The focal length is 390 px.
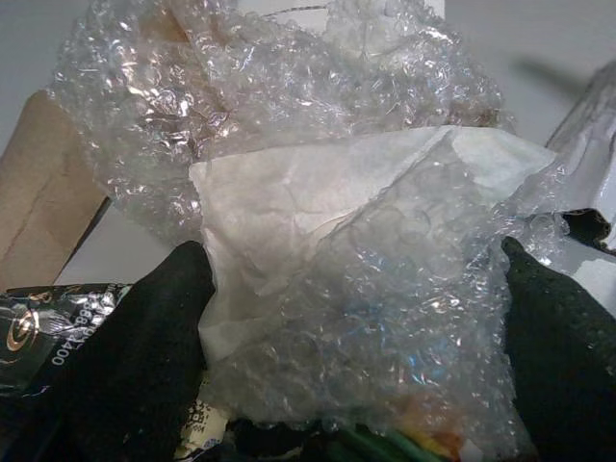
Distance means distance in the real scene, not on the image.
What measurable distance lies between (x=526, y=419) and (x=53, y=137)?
0.183 meters

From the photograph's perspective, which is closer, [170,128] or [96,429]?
[96,429]

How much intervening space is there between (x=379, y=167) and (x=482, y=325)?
0.036 m

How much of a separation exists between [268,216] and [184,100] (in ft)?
0.129

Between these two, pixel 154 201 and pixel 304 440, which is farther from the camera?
pixel 154 201

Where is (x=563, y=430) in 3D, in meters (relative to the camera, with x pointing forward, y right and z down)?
(0.067, 0.043, 0.034)

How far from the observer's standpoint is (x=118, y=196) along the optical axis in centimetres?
9.9

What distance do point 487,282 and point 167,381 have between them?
6.1 cm

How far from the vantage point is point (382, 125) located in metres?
0.090

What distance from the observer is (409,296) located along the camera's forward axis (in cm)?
6.8

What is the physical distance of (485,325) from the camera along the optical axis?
2.89 inches

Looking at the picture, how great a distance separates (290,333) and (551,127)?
0.464ft

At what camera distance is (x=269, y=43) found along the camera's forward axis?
0.296ft

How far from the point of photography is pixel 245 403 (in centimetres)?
7.1

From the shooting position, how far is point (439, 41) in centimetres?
10.4

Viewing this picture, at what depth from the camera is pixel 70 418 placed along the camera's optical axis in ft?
0.180

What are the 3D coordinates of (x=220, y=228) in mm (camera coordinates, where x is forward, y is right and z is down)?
(78, -18, -1)

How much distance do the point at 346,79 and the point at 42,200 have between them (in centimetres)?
12.8

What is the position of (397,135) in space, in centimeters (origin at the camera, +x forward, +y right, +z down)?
(8.1, 1.8, -2.1)

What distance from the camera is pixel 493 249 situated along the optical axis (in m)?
0.077
